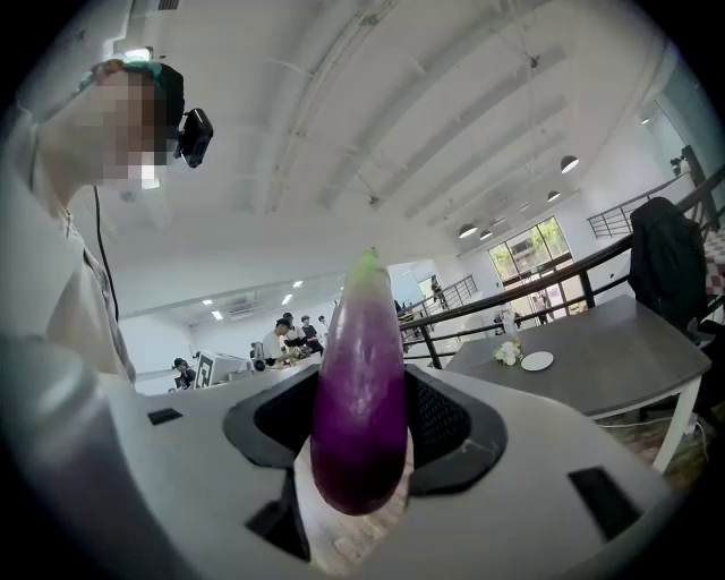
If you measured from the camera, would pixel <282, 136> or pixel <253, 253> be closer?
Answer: pixel <282, 136>
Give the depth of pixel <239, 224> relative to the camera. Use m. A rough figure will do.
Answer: 2.2
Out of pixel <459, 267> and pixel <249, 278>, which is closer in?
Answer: pixel <249, 278>
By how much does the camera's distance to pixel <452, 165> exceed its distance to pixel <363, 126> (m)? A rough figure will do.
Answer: 1.4
